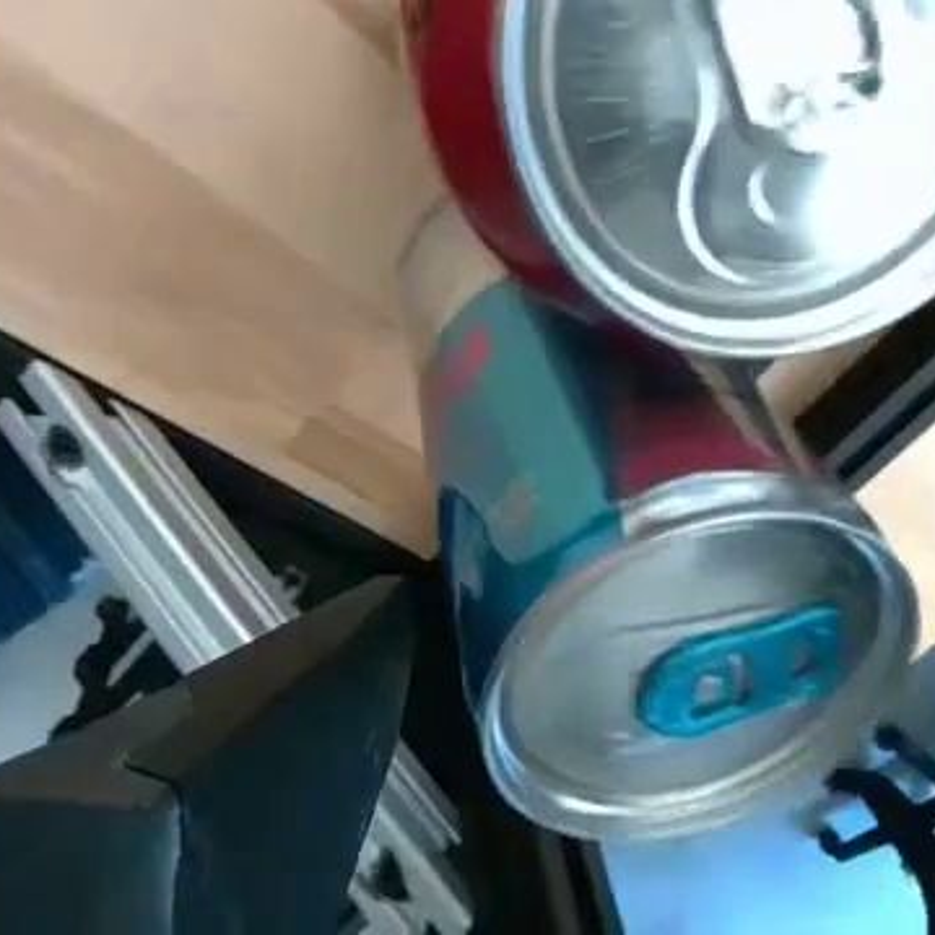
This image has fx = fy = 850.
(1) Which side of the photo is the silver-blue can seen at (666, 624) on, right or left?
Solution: right
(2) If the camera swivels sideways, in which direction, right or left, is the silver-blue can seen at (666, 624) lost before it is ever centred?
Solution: left
